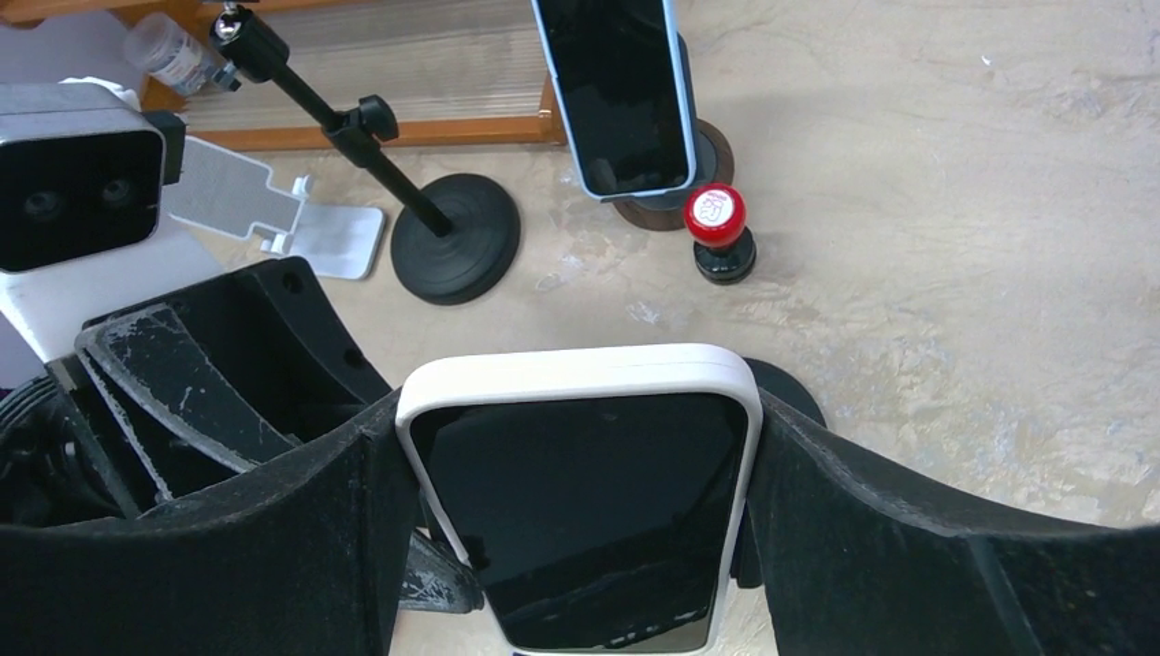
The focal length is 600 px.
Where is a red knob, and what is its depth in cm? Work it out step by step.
Location: (714, 208)
Opposite edges: (715, 183), (715, 248)
Size in pixels = 248 - 183 = 65 px
Real size: about 3.7 cm
Distance = focal length * real size / size in pixels = 600 * 3.7 / 65 = 34.2 cm
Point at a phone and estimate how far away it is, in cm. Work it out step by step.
Location: (610, 40)
Opposite edges: (560, 104), (687, 78)
Size in pixels = sqrt((687 - 560)^2 + (104 - 78)^2) = 130 px
Real size: about 7.7 cm
Distance = focal length * real size / size in pixels = 600 * 7.7 / 130 = 35.5 cm
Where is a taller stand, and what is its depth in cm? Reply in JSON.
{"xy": [457, 226], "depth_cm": 46.5}
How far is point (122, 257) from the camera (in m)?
0.18
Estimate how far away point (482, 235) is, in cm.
45.8
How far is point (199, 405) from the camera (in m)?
0.16
